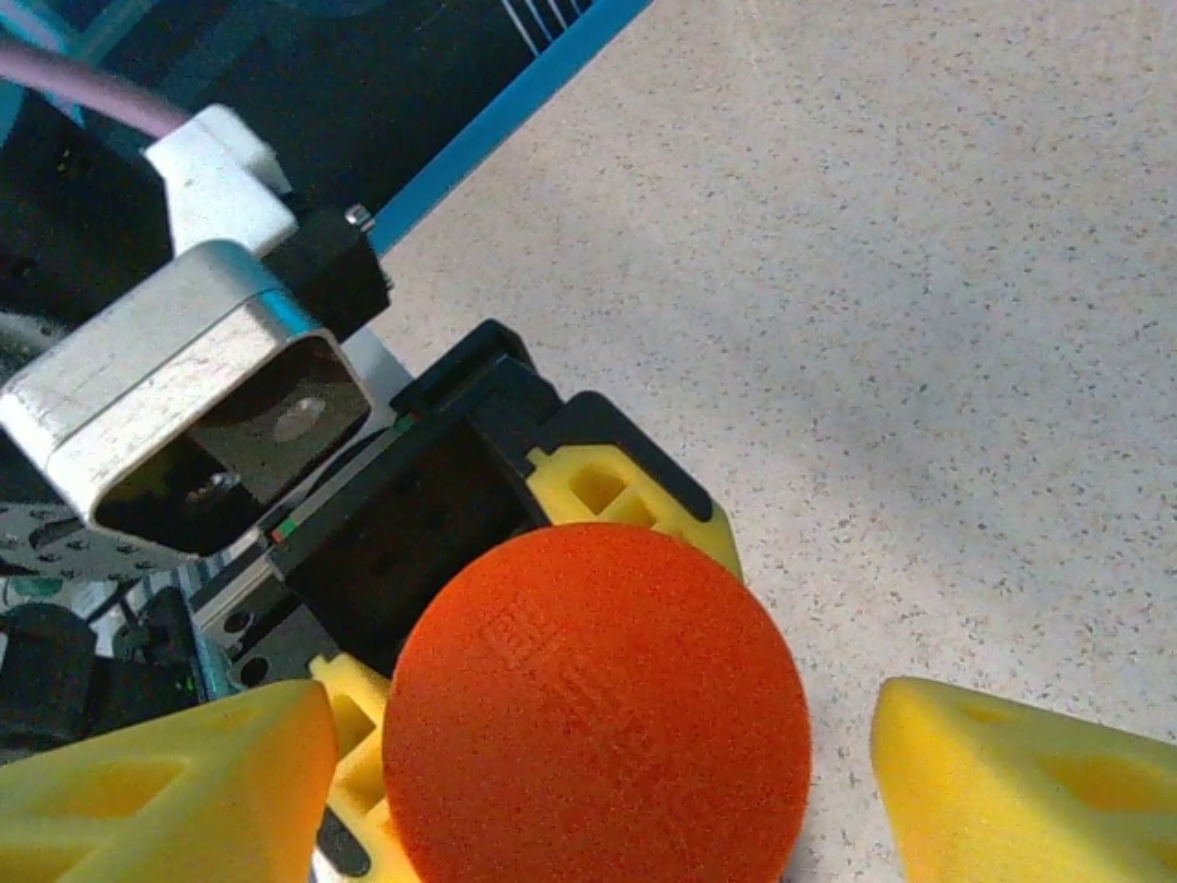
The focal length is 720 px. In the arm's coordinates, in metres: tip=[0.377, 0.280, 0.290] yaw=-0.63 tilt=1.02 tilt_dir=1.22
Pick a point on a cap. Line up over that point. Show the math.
Cap: pixel (598, 709)
Going straight down, the gripper lands at: (601, 716)
Error right in the picture ≈ 0.004 m
Error up in the picture ≈ -0.001 m
Picture right, in the arm's axes = (cos(yaw), sin(yaw)) = (cos(-0.63), sin(-0.63)) = (0.808, -0.589)
Picture up, in the arm's axes = (-sin(yaw), cos(yaw)) = (0.589, 0.808)
Move = error right × picture right + error up × picture up = 0.004 × (0.808, -0.589) + (-0.001) × (0.589, 0.808) = (0.003, -0.003) m
New position = tip + move = (0.377, 0.280) + (0.003, -0.003) = (0.380, 0.277) m
Distance to move = √(0.003² + (-0.003)²) = 0.004 m
Lined up before moving (within 0.02 m)? 0.004 < 0.02, so yes
